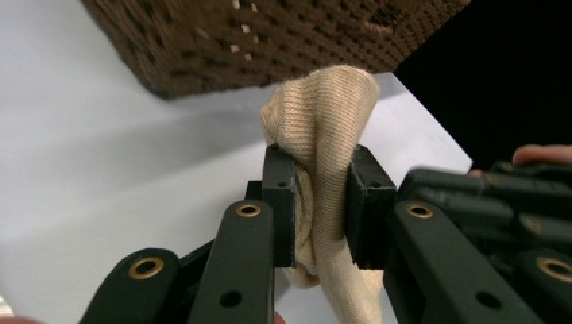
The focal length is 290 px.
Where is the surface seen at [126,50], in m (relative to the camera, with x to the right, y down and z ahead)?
(-0.080, -0.056, 0.148)

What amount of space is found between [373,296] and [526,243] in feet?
0.212

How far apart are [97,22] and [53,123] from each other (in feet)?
0.241

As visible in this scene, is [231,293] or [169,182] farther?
[169,182]

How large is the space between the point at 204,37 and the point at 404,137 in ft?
0.821

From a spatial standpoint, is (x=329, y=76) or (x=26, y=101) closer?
(x=329, y=76)

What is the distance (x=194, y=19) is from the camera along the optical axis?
0.400 ft

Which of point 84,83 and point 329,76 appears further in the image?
point 84,83

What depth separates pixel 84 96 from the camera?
0.420ft

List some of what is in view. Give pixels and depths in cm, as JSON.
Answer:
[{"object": "fabric", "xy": [321, 155], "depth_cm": 9.3}]

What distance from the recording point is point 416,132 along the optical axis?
34.7 centimetres

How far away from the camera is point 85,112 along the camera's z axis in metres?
0.124

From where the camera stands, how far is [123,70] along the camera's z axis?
0.149 m

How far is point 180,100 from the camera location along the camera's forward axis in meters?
0.160

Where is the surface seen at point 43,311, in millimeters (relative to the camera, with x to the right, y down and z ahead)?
(-68, 42, 82)

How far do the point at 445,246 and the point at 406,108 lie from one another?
0.351m

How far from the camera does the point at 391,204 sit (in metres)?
0.077

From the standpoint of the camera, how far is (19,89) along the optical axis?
0.374 ft
